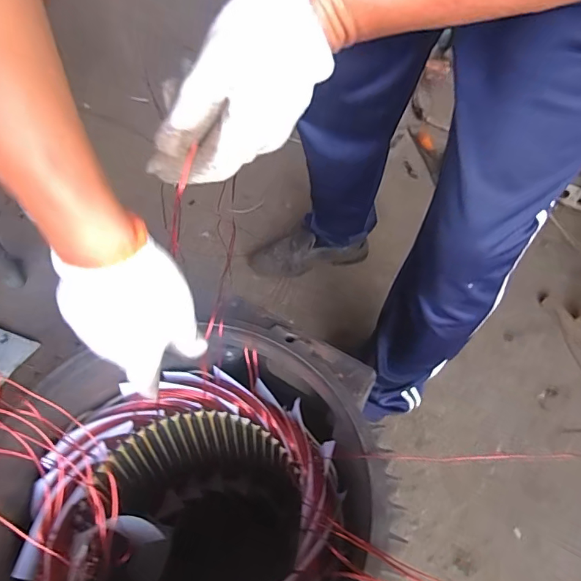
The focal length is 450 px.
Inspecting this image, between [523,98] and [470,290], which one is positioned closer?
[523,98]

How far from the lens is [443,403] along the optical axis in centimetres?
88.3

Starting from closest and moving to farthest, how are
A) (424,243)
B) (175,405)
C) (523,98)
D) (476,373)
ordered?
(523,98), (175,405), (424,243), (476,373)

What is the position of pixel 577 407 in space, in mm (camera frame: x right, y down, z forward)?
(546, 227, 860)

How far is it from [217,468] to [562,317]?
2.645 feet

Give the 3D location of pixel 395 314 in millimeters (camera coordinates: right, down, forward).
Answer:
(160, 41, 695)

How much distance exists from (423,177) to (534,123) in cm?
90.8

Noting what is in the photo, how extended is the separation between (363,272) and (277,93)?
797mm

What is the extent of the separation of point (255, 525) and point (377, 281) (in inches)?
23.62

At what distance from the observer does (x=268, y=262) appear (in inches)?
42.52

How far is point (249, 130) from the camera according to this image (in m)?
0.300

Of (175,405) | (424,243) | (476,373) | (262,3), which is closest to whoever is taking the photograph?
(262,3)

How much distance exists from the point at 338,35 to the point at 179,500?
67.6cm

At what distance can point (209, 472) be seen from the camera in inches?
27.33

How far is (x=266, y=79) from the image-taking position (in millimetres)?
294

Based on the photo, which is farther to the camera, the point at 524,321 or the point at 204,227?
the point at 204,227

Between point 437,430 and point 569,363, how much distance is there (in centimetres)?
32.4

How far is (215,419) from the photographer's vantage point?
1.773ft

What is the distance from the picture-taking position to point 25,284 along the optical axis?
1.057 m

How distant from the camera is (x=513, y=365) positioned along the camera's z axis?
3.100ft

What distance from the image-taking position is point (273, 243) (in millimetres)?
1102

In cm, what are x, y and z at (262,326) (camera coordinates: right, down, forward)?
(-3.0, 4.0, 46.7)

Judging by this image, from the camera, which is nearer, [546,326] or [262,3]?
[262,3]
